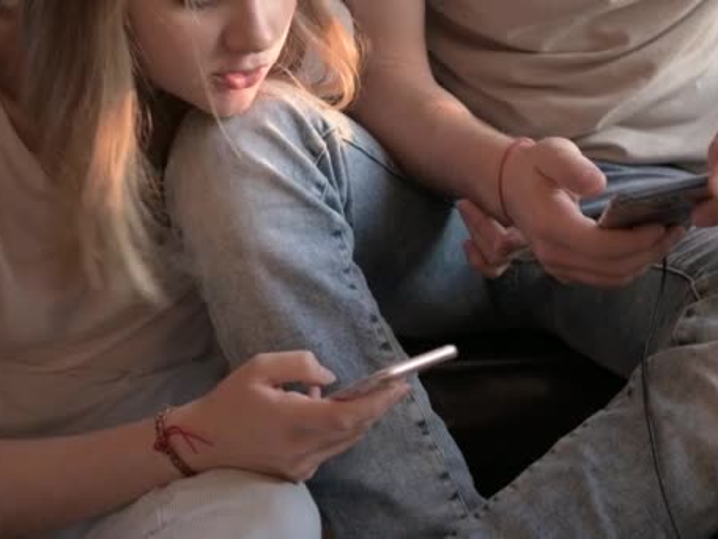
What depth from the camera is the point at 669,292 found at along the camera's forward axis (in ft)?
3.44

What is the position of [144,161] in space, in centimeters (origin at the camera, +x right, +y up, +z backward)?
(-16, 8, -98)

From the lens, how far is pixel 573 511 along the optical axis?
0.91 m

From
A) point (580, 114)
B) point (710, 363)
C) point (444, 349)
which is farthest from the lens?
point (580, 114)

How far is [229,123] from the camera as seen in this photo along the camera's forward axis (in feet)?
3.10

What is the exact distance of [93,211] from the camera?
0.93m

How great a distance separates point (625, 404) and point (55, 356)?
1.45 ft

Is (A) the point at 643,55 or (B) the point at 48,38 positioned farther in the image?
(A) the point at 643,55

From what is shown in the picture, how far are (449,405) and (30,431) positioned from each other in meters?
0.34

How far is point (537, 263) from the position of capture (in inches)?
44.3

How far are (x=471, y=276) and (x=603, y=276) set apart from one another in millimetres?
194

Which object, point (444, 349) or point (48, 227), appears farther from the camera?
point (48, 227)

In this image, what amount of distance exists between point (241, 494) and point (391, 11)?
50cm

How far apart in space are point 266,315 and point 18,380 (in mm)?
246

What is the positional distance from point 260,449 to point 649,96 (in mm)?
527

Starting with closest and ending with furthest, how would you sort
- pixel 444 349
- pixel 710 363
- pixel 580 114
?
1. pixel 444 349
2. pixel 710 363
3. pixel 580 114

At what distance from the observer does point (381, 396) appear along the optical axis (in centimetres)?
82

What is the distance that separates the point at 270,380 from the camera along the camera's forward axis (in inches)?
33.2

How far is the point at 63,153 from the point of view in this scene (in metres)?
0.93

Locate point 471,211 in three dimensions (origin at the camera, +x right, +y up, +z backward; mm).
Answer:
(91, 46, -1038)

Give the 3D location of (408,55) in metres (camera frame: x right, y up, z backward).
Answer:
(0.04, 0.19, -1.14)

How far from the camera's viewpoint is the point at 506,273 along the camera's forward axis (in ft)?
3.70
